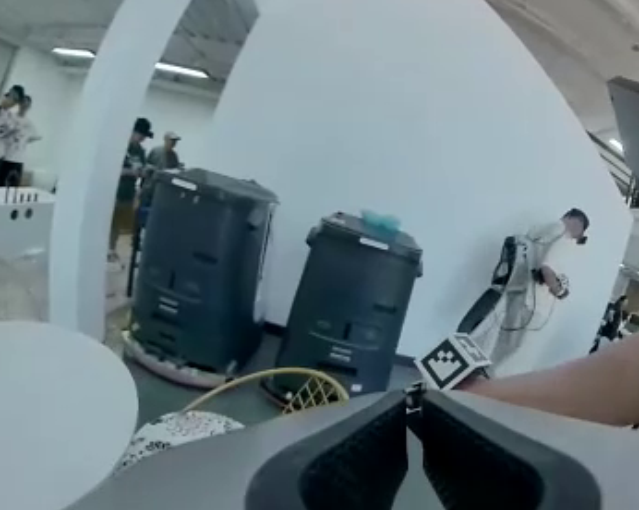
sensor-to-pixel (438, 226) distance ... 1.96 m
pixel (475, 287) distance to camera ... 1.99 m
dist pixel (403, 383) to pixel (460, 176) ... 1.65 m
